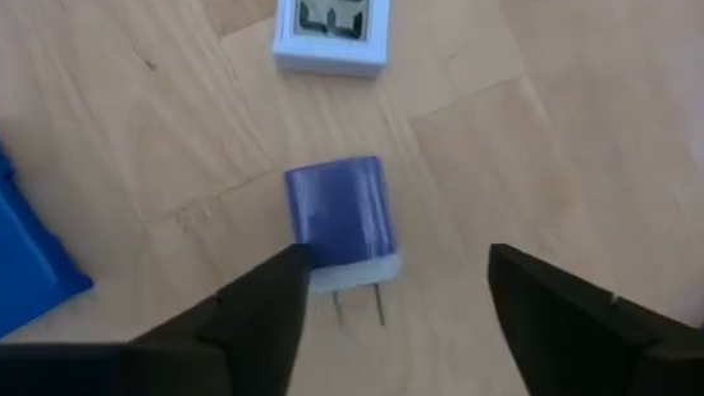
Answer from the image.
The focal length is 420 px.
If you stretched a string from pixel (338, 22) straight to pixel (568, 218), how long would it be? Straight-line distance, pixel (338, 22) to pixel (568, 218): 106 mm.
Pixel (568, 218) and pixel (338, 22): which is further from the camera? Between pixel (568, 218) and pixel (338, 22), the more distant from the lens is pixel (568, 218).
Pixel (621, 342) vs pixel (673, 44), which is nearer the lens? Comparing how far pixel (621, 342) and pixel (673, 44) are from the camera, the nearer is pixel (621, 342).
